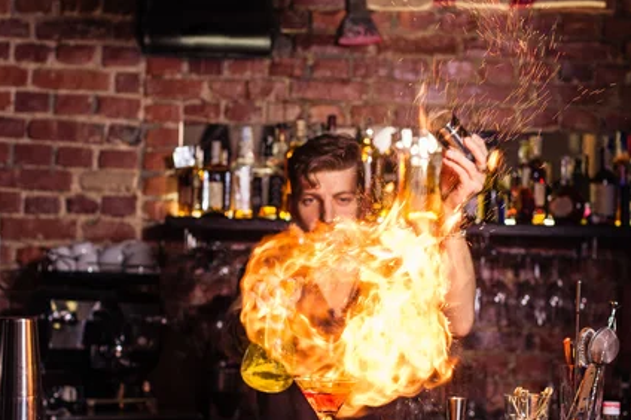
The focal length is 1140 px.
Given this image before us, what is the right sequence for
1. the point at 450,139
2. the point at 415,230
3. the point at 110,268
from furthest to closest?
the point at 110,268 → the point at 415,230 → the point at 450,139

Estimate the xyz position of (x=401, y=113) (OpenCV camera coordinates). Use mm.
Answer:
(379, -425, 5051)

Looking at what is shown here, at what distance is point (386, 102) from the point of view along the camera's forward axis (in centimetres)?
506

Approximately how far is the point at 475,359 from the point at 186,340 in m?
1.26

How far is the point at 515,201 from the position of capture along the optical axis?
190 inches

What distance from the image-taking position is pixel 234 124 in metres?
5.03

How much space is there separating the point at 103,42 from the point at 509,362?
2.29 metres

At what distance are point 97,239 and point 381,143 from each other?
4.37 feet

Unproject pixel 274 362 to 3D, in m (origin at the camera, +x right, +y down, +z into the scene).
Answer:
(-0.10, 0.37, 2.73)

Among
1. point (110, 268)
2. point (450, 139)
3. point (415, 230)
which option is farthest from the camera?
point (110, 268)

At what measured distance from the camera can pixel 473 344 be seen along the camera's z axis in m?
4.93

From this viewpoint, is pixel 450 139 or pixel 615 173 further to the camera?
pixel 615 173

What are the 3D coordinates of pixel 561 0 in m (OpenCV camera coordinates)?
(1.10, -0.94, 5.11)

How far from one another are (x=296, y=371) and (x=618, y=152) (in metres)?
2.67

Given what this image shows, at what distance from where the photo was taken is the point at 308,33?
508 centimetres

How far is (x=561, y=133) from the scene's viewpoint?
5.03m

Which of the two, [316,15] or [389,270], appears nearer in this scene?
[389,270]

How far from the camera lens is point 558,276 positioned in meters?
5.02

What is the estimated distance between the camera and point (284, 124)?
497cm

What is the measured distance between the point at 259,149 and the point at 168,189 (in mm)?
449

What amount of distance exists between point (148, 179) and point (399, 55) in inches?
49.0

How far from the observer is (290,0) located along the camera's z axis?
5095mm

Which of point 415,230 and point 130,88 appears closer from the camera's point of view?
point 415,230
